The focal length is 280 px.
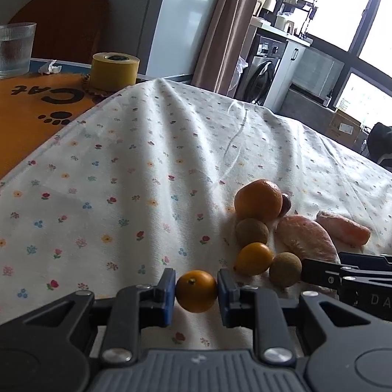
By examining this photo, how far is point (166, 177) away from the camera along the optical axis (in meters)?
0.262

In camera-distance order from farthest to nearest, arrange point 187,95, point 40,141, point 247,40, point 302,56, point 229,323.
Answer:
point 302,56 → point 247,40 → point 187,95 → point 40,141 → point 229,323

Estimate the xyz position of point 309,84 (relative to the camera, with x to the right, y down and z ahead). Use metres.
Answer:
(1.196, -1.193, 2.566)

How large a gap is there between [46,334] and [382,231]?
1.266 ft

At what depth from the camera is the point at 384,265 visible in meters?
0.183

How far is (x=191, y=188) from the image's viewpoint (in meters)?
0.260

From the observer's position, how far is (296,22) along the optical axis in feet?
7.144

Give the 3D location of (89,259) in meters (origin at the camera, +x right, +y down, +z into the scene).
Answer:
(-0.073, 0.043, 0.175)

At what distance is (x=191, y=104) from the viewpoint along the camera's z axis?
433mm

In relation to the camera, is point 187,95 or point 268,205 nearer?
point 268,205

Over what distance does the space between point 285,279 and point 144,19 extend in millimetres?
930

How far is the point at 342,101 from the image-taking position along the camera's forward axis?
8.072ft

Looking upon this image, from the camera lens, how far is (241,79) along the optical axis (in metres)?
1.594

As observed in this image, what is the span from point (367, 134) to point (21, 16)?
273.4cm

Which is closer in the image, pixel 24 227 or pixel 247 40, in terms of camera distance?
pixel 24 227

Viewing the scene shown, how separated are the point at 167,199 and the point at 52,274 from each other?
11.7cm

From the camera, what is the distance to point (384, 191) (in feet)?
1.363

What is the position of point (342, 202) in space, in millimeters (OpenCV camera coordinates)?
(197, 6, 332)

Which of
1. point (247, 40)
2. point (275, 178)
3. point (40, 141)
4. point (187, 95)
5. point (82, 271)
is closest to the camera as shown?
point (82, 271)

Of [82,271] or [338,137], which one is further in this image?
[338,137]

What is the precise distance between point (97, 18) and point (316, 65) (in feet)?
7.940

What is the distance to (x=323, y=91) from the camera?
252.2cm

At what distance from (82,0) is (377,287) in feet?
3.822
